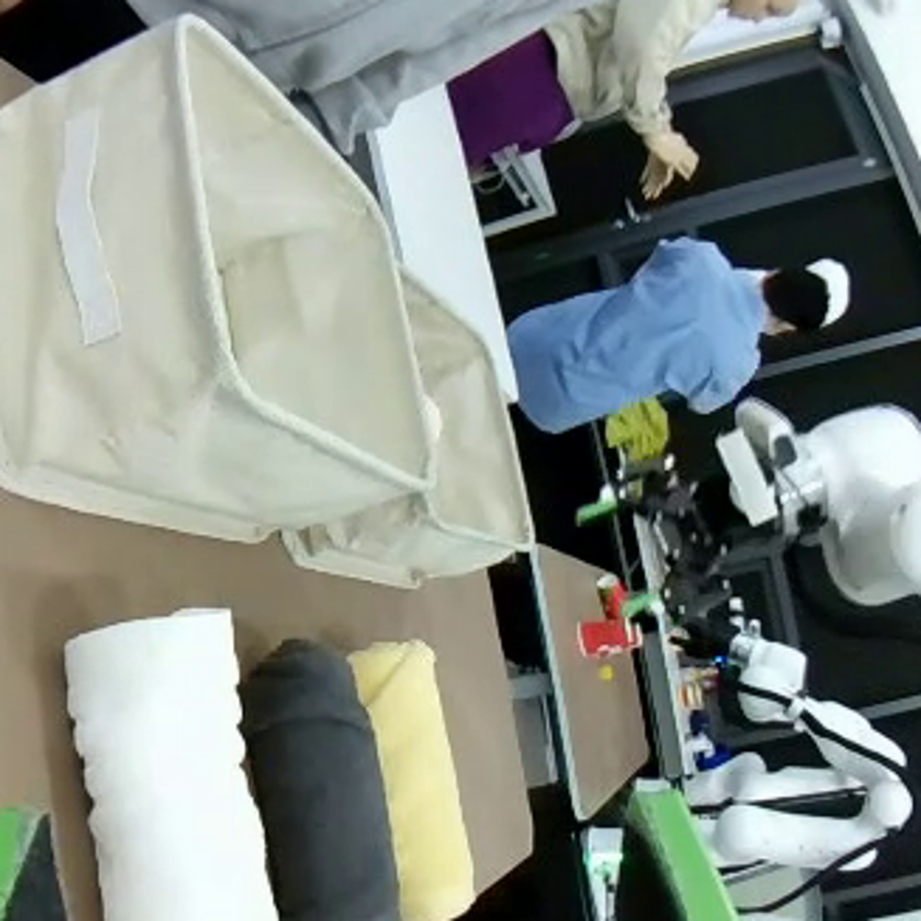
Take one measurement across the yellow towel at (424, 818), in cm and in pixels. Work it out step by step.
Physical span ≈ 20.9 cm
Edges: (389, 642), (444, 918)
Span in the image = √((444 − 389)² + (918 − 642)²) = 281 px
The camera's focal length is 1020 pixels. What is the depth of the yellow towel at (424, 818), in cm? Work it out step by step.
Distance = focal length × physical span ÷ span in the image = 1020 × 20.9 ÷ 281 = 75.9 cm
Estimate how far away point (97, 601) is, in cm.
52.5
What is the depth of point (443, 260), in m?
1.488
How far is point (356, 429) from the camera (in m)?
0.691
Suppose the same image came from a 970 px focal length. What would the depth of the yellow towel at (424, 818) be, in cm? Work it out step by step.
Distance = focal length × physical span ÷ span in the image = 970 × 20.9 ÷ 281 = 72.1 cm
